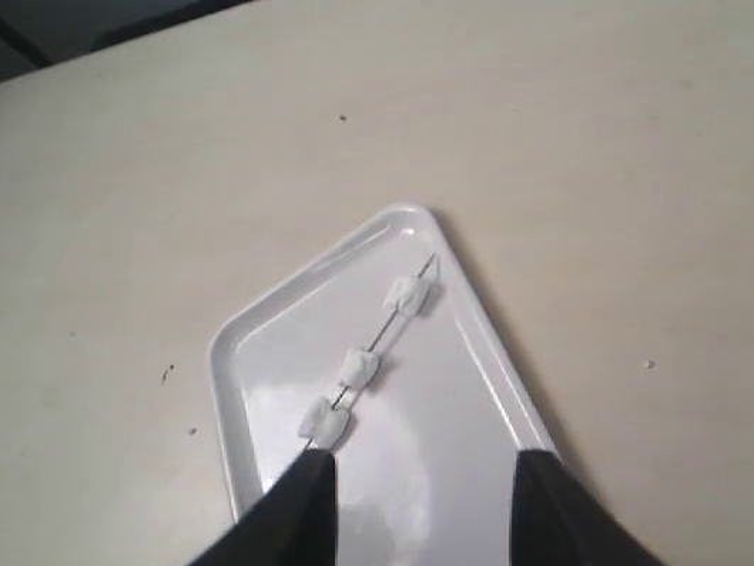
Q: How close are the fingertips to the tray at column 446, row 417, distance-wise, in centimeters? A rough figure will do.
A: 28
